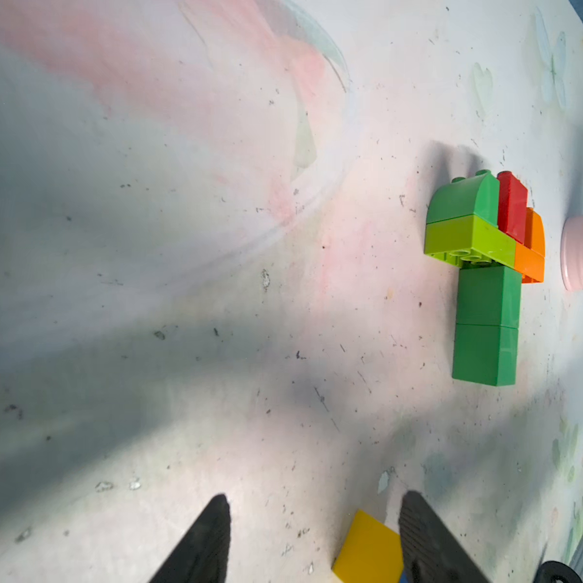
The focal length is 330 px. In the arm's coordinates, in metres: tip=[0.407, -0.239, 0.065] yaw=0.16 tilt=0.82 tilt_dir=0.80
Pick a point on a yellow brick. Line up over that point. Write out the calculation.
Yellow brick: at (368, 550)
Going straight down, the gripper lands at: (234, 442)
Error right in the picture ≈ 0.066 m
Error up in the picture ≈ -0.063 m
Picture right, in the arm's axes = (cos(yaw), sin(yaw)) = (cos(0.16), sin(0.16)) = (0.987, 0.159)
Picture up, in the arm's axes = (-sin(yaw), cos(yaw)) = (-0.159, 0.987)
Move = error right × picture right + error up × picture up = 0.066 × (0.987, 0.159) + (-0.063) × (-0.159, 0.987) = (0.075, -0.052) m
Target = tip + move = (0.407, -0.239) + (0.075, -0.052) = (0.482, -0.291) m
Distance to move = √(0.075² + (-0.052)²) = 0.091 m
Lined up before the move (within 0.02 m)? 0.091 ≥ 0.02, so no
